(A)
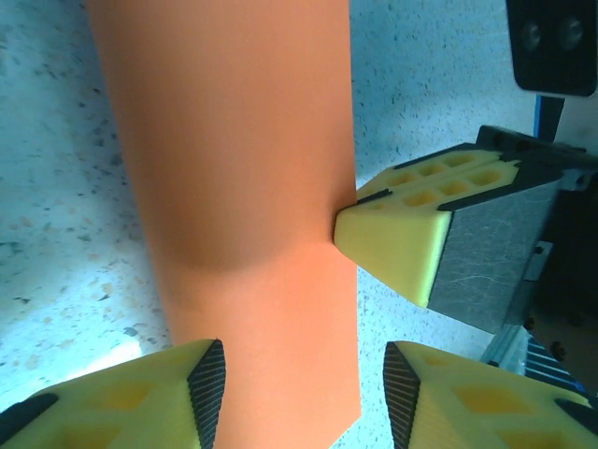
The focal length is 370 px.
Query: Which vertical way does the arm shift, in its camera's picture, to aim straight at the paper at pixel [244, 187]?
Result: Up
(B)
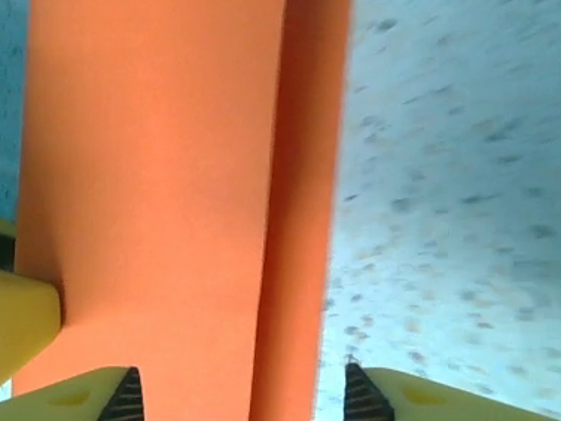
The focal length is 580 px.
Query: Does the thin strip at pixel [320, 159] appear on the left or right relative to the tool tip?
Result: Right
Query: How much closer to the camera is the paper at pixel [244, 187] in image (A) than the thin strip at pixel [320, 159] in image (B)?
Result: 1.2 inches
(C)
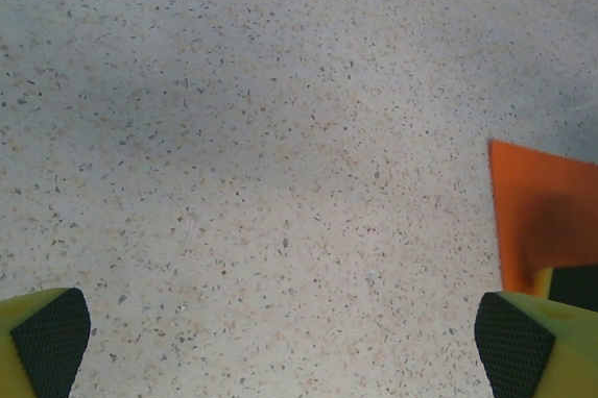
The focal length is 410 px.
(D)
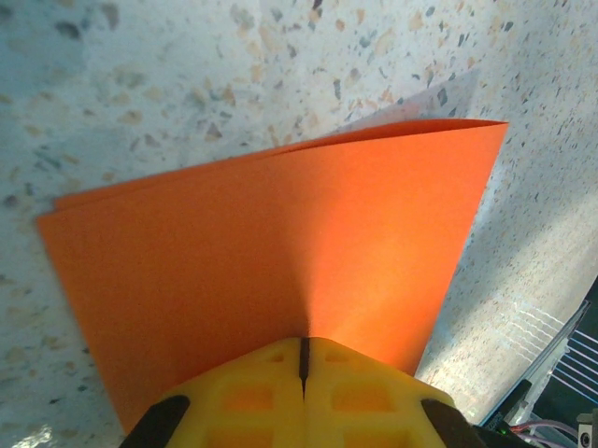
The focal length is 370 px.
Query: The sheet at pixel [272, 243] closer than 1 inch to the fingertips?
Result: No
